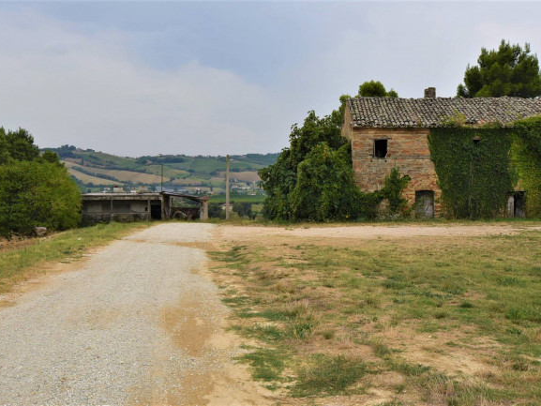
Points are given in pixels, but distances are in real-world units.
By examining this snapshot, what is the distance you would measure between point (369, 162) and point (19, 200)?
992 inches

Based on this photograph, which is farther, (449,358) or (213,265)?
(213,265)

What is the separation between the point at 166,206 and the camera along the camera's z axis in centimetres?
4171

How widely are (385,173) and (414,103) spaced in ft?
19.5

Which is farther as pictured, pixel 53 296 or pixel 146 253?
pixel 146 253

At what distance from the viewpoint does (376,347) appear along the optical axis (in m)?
5.54

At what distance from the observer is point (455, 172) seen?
26.9 metres

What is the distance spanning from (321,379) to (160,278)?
21.4 feet

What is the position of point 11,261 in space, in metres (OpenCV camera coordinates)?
(-7.03, 1.58, 12.03)

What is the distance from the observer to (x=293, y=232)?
20973 millimetres

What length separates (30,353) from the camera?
5.39 m

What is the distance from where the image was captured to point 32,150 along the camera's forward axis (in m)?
51.4

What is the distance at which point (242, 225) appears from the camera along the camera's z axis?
28.0 meters

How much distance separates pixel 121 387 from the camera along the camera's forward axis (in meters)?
4.47

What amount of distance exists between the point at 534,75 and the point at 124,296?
149 feet

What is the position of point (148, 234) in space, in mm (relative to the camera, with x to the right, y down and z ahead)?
(-6054, 1585, 21917)

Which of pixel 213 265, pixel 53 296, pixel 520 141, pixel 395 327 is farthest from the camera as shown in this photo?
pixel 520 141

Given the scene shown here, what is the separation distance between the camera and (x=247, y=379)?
4.79 metres

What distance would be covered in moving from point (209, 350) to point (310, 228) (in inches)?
683

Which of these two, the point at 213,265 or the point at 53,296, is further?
the point at 213,265

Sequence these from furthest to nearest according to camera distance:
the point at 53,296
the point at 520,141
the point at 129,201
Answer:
the point at 129,201 > the point at 520,141 > the point at 53,296

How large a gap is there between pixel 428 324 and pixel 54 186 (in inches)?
1322

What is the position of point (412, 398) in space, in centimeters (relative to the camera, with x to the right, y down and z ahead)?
(135, 187, 417)
